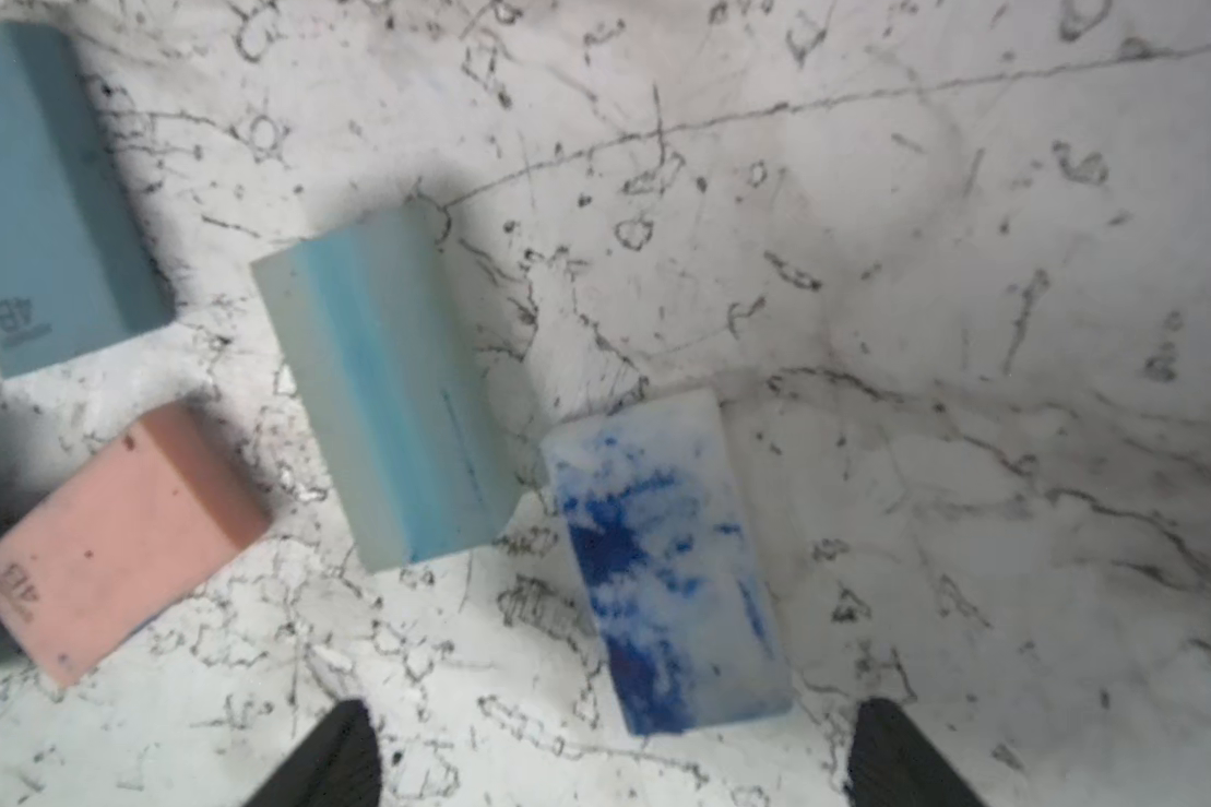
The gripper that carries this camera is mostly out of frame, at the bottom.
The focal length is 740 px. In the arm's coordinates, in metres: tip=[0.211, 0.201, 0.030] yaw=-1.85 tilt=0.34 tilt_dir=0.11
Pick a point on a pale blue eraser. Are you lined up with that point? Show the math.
Pale blue eraser: at (389, 392)
Going straight down, the gripper lands at: (636, 689)
Error right in the picture ≈ -0.033 m
Error up in the picture ≈ 0.042 m
Picture right, in the arm's axes = (cos(yaw), sin(yaw)) = (cos(-1.85), sin(-1.85)) = (-0.276, -0.961)
Picture up, in the arm's axes = (-sin(yaw), cos(yaw)) = (0.961, -0.276)
Move = error right * picture right + error up * picture up = -0.033 * (-0.276, -0.961) + 0.042 * (0.961, -0.276) = (0.049, 0.020) m
Goal = tip + move = (0.211, 0.201) + (0.049, 0.020) = (0.260, 0.221) m
Distance to move = sqrt(0.049^2 + 0.020^2) = 0.053 m
Lined up (within 0.02 m)? 0.053 >= 0.02, so no
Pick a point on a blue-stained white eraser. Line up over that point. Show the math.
Blue-stained white eraser: at (666, 561)
Going straight down, the gripper lands at: (636, 689)
Error right in the picture ≈ 0.005 m
Error up in the picture ≈ 0.019 m
Picture right, in the arm's axes = (cos(yaw), sin(yaw)) = (cos(-1.85), sin(-1.85)) = (-0.276, -0.961)
Picture up, in the arm's axes = (-sin(yaw), cos(yaw)) = (0.961, -0.276)
Move = error right * picture right + error up * picture up = 0.005 * (-0.276, -0.961) + 0.019 * (0.961, -0.276) = (0.017, -0.010) m
Goal = tip + move = (0.211, 0.201) + (0.017, -0.010) = (0.228, 0.191) m
Distance to move = sqrt(0.017^2 + (-0.010)^2) = 0.01972 m
Lined up before moving (within 0.02 m)? 0.01972 < 0.02, so yes
